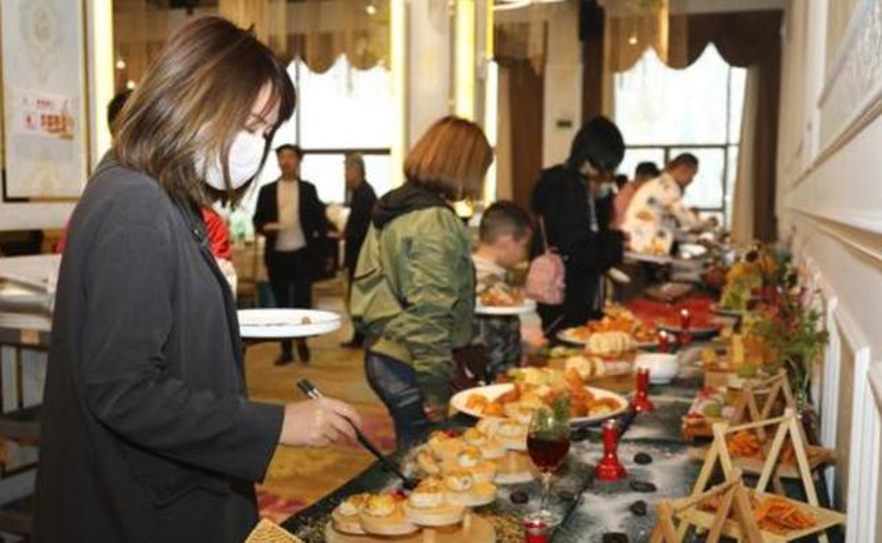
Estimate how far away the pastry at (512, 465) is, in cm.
178.2
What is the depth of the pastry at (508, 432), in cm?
184.6
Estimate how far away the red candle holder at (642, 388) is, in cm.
240.8
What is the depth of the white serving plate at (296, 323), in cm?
236.9
